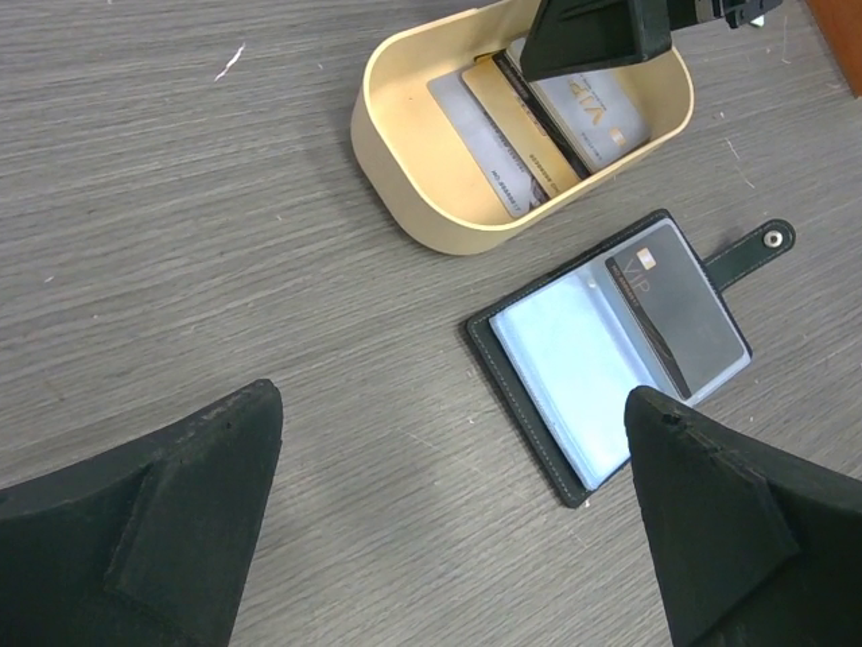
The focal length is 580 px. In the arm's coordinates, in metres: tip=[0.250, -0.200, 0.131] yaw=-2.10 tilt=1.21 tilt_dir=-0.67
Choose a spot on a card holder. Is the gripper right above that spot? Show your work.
Card holder: at (769, 241)
Where the gripper would land: (358, 445)
Gap right in the picture ~ 0.230 m
Gap up in the picture ~ 0.125 m
Picture right, in the arm's axes = (cos(yaw), sin(yaw)) = (cos(-2.10), sin(-2.10)) = (-0.505, -0.863)
Picture up, in the arm's axes = (-sin(yaw), cos(yaw)) = (0.863, -0.505)
Move = gap right * picture right + gap up * picture up = 0.230 * (-0.505, -0.863) + 0.125 * (0.863, -0.505) = (-0.008, -0.262) m
Goal = tip + move = (0.250, -0.200) + (-0.008, -0.262) = (0.242, -0.462) m
Length of the move = sqrt((-0.008)**2 + (-0.262)**2) = 0.262 m
Lined up (within 0.02 m)? 0.262 >= 0.02, so no
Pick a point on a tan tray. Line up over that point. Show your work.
Tan tray: at (435, 216)
Where the gripper would land: (358, 445)
Gap right in the picture ~ 0.019 m
Gap up in the picture ~ 0.093 m
Picture right, in the arm's axes = (cos(yaw), sin(yaw)) = (cos(-2.10), sin(-2.10)) = (-0.505, -0.863)
Picture up, in the arm's axes = (-sin(yaw), cos(yaw)) = (0.863, -0.505)
Move = gap right * picture right + gap up * picture up = 0.019 * (-0.505, -0.863) + 0.093 * (0.863, -0.505) = (0.071, -0.063) m
Goal = tip + move = (0.250, -0.200) + (0.071, -0.063) = (0.321, -0.263) m
Length of the move = sqrt(0.071**2 + (-0.063)**2) = 0.095 m
Lined up before the move (within 0.02 m)? 0.095 >= 0.02, so no
